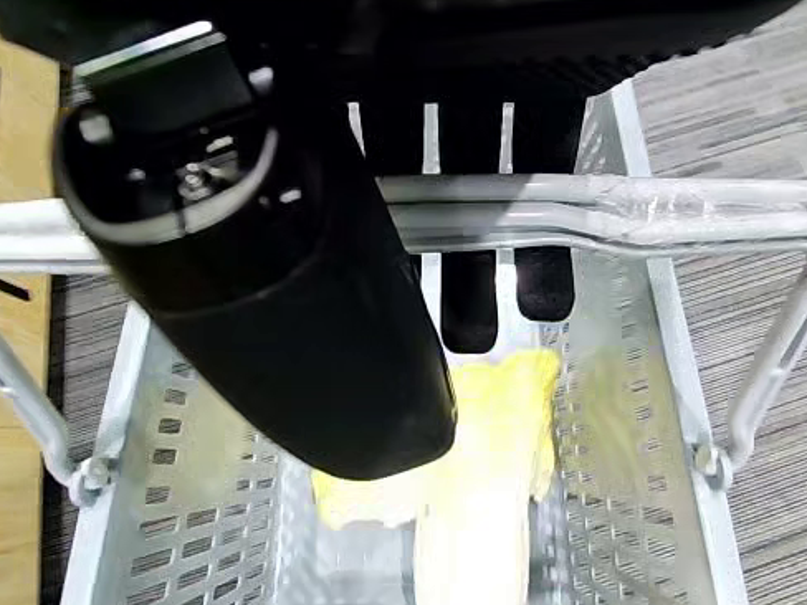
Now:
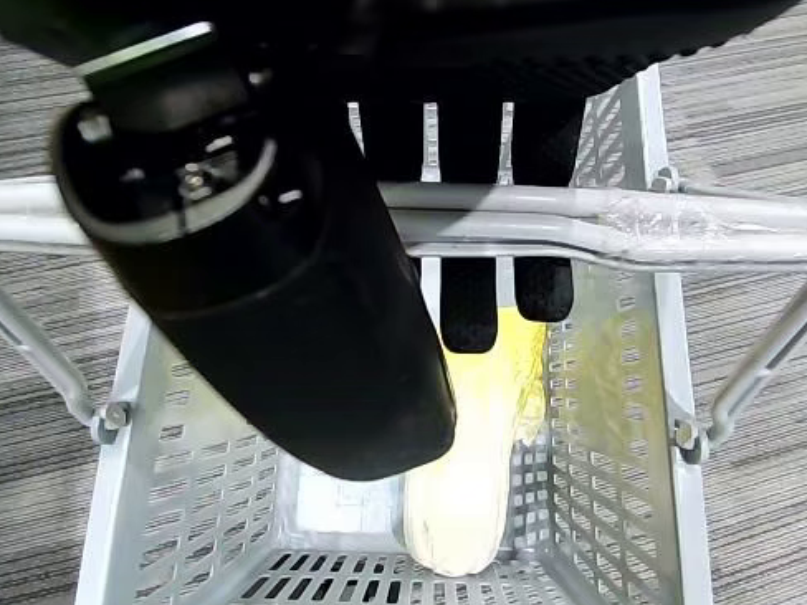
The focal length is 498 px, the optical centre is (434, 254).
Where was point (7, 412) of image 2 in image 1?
hidden
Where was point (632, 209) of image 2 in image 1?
moved
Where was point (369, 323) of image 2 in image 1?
on the gripper
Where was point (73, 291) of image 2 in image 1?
hidden
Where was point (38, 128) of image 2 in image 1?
hidden
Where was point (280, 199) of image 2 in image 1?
on the gripper
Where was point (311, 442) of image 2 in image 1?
on the gripper
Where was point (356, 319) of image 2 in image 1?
on the gripper
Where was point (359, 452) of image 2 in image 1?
on the gripper
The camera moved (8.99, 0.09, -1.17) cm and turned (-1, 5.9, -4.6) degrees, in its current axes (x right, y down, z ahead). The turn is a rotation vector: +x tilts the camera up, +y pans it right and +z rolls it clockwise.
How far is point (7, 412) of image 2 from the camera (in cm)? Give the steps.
Match in image 1: hidden, so can't triangulate
Depth ≈ 58.4 cm
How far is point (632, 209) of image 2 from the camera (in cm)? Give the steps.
Match in image 1: it moved, so can't triangulate
Depth ≈ 10.5 cm
